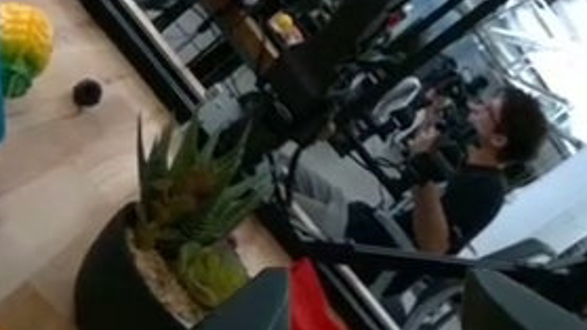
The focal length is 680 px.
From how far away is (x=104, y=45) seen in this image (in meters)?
0.734

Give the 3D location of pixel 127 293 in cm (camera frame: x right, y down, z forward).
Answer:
(-8.6, 6.7, 35.8)

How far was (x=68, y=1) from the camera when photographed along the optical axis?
0.725 meters

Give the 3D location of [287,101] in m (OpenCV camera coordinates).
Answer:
(-0.006, -0.071, 0.773)

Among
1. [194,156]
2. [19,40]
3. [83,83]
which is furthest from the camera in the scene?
[83,83]

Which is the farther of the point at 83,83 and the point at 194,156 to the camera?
the point at 83,83

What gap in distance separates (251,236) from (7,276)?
380 mm

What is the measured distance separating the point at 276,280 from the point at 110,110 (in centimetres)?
55.7

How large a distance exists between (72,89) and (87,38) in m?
0.132

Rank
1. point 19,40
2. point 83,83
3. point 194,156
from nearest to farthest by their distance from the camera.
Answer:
point 194,156 → point 19,40 → point 83,83

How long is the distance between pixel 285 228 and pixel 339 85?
0.584 ft

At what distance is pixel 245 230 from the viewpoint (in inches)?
28.68

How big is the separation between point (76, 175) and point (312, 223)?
0.441 metres

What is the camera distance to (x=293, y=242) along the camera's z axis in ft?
2.616

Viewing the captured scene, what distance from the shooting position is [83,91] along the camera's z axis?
1.883 feet

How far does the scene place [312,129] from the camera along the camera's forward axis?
0.769m

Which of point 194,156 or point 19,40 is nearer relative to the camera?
point 194,156

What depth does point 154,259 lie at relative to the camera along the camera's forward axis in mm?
375

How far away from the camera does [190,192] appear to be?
385mm

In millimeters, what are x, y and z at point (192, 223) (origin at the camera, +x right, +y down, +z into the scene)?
(-57, 33, 388)

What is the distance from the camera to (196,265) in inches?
15.17

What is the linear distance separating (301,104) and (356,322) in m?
0.275

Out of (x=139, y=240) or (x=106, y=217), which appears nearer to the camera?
(x=139, y=240)
